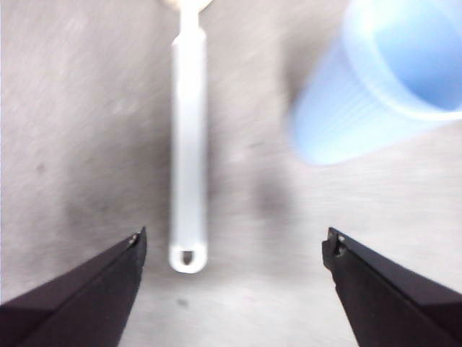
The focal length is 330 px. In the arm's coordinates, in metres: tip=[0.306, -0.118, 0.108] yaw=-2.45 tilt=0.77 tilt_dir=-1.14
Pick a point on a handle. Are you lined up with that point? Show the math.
Handle: pixel (188, 144)
Where the gripper would land if it went straight down: (202, 274)
Gap right in the picture ~ -0.015 m
Gap up in the picture ~ 0.085 m
Picture right, in the arm's axes = (cos(yaw), sin(yaw)) = (cos(-2.45), sin(-2.45)) = (-0.770, -0.638)
Picture up, in the arm's axes = (-sin(yaw), cos(yaw)) = (0.638, -0.770)
Move = gap right * picture right + gap up * picture up = -0.015 * (-0.770, -0.638) + 0.085 * (0.638, -0.770) = (0.066, -0.056) m
Goal = tip + move = (0.306, -0.118) + (0.066, -0.056) = (0.372, -0.174) m
Length of the move = sqrt(0.066**2 + (-0.056)**2) = 0.087 m
Lined up (within 0.02 m)? 0.087 >= 0.02, so no
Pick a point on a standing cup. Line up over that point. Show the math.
Standing cup: pixel (376, 87)
Where the gripper would land if it went straight down: (202, 274)
Gap right in the picture ~ 0.063 m
Gap up in the picture ~ 0.076 m
Picture right, in the arm's axes = (cos(yaw), sin(yaw)) = (cos(-2.45), sin(-2.45)) = (-0.770, -0.638)
Picture up, in the arm's axes = (-sin(yaw), cos(yaw)) = (0.638, -0.770)
Move = gap right * picture right + gap up * picture up = 0.063 * (-0.770, -0.638) + 0.076 * (0.638, -0.770) = (0.000, -0.099) m
Goal = tip + move = (0.306, -0.118) + (0.000, -0.099) = (0.306, -0.217) m
Length of the move = sqrt(0.000**2 + (-0.099)**2) = 0.099 m
Lined up already (within 0.02 m)? 0.099 >= 0.02, so no
